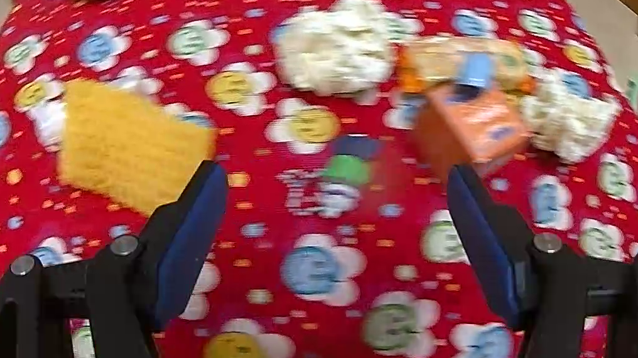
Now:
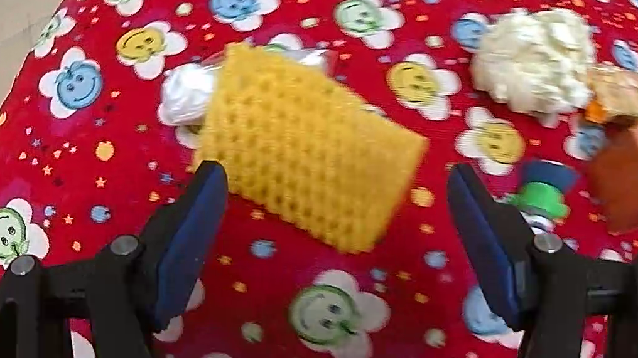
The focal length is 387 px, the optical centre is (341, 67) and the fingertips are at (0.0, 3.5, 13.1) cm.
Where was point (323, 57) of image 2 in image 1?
[156, 81]
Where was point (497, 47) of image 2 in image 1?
[287, 44]
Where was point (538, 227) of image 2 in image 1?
[338, 194]
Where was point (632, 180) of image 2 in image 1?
[444, 140]
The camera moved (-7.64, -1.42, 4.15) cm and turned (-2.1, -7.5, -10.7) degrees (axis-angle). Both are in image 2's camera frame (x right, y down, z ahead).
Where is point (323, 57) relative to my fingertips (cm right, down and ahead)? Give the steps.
In image 1: (156, 81)
Lens distortion: too large to triangulate
Depth by eye ≈ 16.6 cm
Right of the camera = (x − centre x) × depth ÷ focal length = (323 − 341) × 16.6 ÷ 387 = -0.8 cm
Down from the camera = (y − centre y) × depth ÷ focal length = (57 − 67) × 16.6 ÷ 387 = -0.4 cm
Offset = (right, down, depth) − fingertips = (-0.8, -0.4, 16.6) − (0.0, 3.5, 13.1) = (-0.8, -3.9, 3.5) cm
Between the fingers? no
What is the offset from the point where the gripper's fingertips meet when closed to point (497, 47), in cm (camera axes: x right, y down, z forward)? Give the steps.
In image 1: (287, 44)
Lens distortion: small
Without the rotation = (287, 44) rotated by (2.1, 7.5, 10.7) degrees = (344, 25)
Parallax in x = 344 − 497 = -153 px
Pixels from centre = 344 − 341 = 3 px
Depth = (focal length × move right − pixels from centre × move ahead) ÷ parallax = (387 × (-7.64) − 3 × 4.15) ÷ (-153) = (-2956.68 − 12.45) ÷ (-153) = -2969.13 ÷ (-153) = 19.4 cm
Right of the camera ≈ 8.3 cm
Down from the camera ≈ -1.0 cm
Offset = (right, down, depth) − fingertips = (8.3, -1.0, 19.4) − (0.0, 3.5, 13.1) = (8.3, -4.5, 6.3) cm
Between the fingers? no
